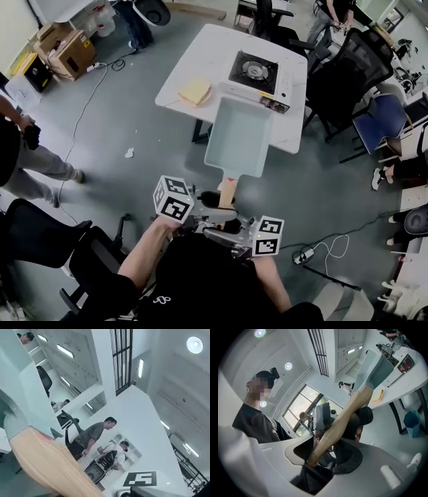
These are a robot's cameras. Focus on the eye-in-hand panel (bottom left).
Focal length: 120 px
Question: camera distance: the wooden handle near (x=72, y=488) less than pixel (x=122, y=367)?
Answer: yes

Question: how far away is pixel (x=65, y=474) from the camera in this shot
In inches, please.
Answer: 2.7

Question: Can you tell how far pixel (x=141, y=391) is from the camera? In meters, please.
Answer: 4.137

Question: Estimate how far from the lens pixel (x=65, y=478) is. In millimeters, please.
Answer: 67

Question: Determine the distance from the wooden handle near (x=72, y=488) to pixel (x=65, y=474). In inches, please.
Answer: 0.4

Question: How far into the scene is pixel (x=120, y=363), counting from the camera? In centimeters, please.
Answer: 347.8

